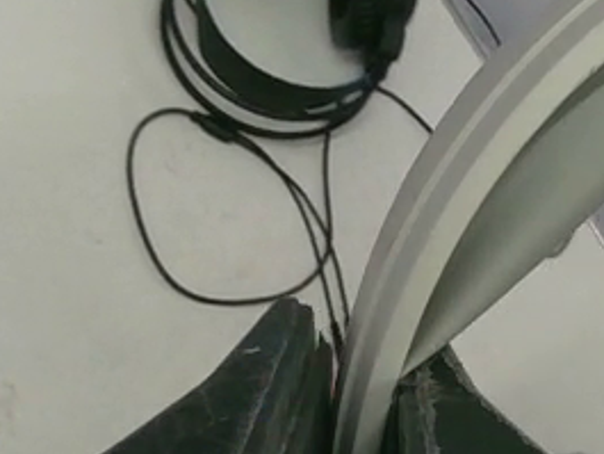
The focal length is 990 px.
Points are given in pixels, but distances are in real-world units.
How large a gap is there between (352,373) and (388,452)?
1.0cm

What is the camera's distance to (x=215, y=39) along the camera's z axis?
0.724 m

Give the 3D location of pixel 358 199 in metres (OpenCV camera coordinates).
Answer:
(0.045, -0.021, 0.751)

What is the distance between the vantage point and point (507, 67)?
0.395ft

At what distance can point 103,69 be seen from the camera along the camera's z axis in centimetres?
70.2

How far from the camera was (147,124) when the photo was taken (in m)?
0.696

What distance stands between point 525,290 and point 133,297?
1.062 ft

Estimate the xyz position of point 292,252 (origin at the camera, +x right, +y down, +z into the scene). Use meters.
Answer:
(-0.005, 0.017, 0.703)

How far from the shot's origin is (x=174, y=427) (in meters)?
0.097

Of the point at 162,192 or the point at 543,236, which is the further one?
the point at 162,192

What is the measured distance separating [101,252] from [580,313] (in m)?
0.397

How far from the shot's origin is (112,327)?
2.036 feet

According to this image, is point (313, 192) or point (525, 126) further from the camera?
point (313, 192)

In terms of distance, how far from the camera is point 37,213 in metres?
0.632

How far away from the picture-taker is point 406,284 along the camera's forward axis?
0.381 ft

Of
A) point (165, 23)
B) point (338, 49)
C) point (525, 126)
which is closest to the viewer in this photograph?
point (525, 126)

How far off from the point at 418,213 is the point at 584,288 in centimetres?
73.8

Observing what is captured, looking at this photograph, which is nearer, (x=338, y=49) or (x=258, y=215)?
(x=258, y=215)

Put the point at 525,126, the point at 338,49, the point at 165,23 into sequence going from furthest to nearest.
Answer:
1. the point at 338,49
2. the point at 165,23
3. the point at 525,126

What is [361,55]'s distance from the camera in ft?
2.657

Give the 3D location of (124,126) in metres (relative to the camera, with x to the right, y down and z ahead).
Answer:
(-0.120, -0.069, 0.689)

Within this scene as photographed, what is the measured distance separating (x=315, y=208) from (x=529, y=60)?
609mm
